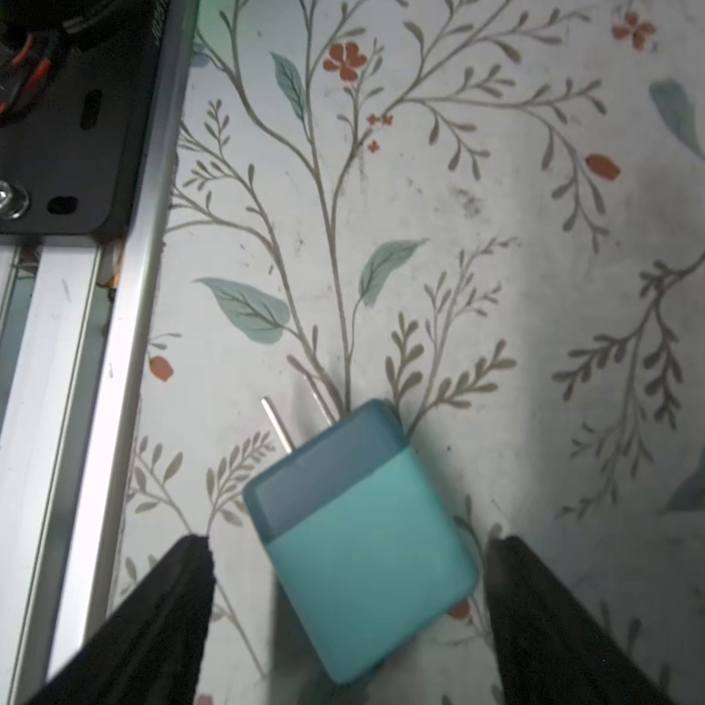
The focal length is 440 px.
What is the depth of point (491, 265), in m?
0.141
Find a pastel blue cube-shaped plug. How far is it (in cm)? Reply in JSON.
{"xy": [375, 567], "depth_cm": 9.8}
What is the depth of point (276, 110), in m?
0.161
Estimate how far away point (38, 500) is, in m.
0.133
